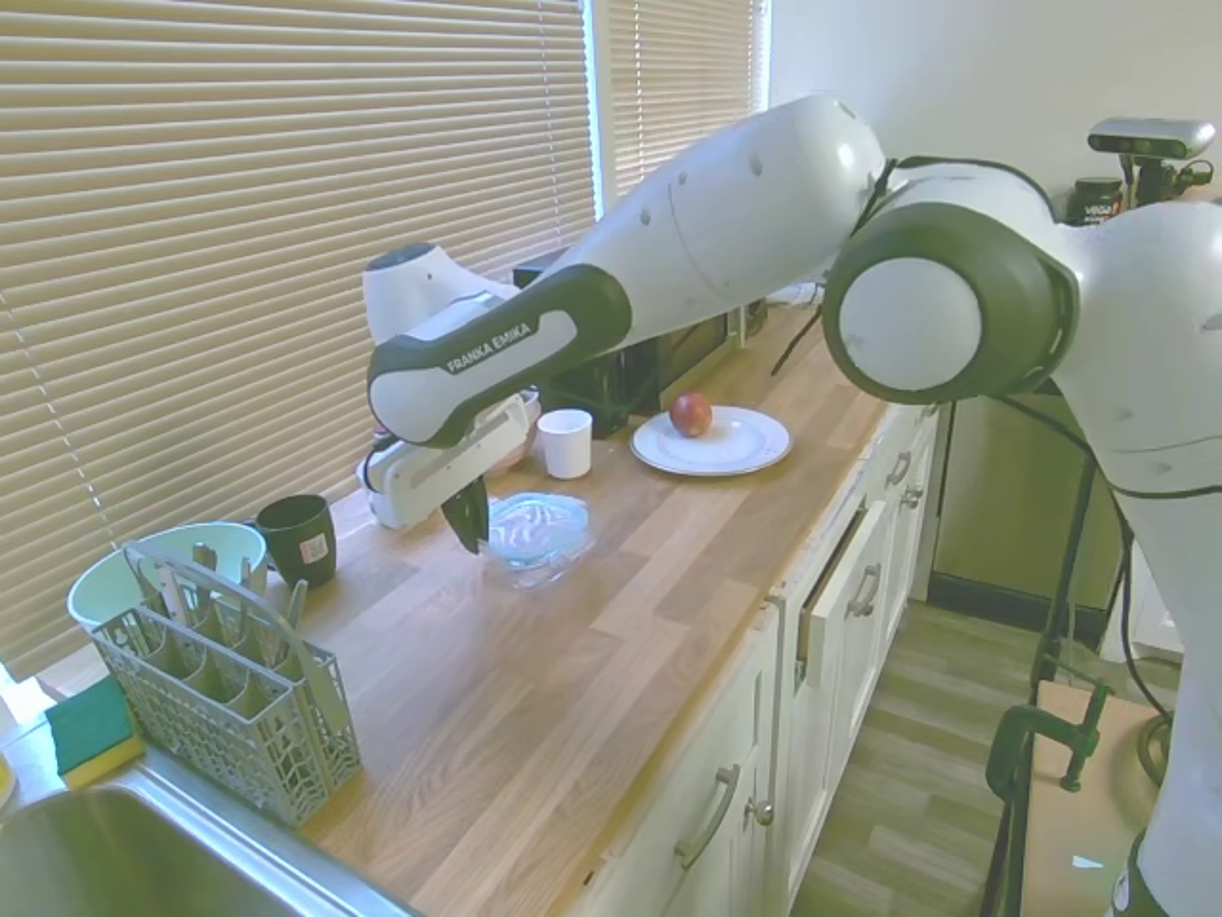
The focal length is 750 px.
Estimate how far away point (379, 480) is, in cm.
72.6
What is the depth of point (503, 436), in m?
0.835
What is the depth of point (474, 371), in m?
0.555
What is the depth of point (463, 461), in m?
0.796
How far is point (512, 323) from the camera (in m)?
0.522
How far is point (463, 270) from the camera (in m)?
0.674
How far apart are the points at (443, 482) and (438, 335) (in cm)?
23.1
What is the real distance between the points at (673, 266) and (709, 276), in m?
0.024
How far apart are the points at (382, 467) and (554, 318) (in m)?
0.298
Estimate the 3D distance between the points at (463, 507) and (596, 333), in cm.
38.2
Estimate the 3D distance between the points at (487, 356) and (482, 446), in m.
0.281
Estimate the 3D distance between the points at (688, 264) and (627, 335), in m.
0.064
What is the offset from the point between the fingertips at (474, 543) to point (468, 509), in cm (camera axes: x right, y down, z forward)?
0.1, -4.3, -4.2
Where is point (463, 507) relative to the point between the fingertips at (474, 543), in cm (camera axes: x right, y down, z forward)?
-0.4, -4.5, -5.0
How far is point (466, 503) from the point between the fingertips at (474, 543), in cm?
6.8
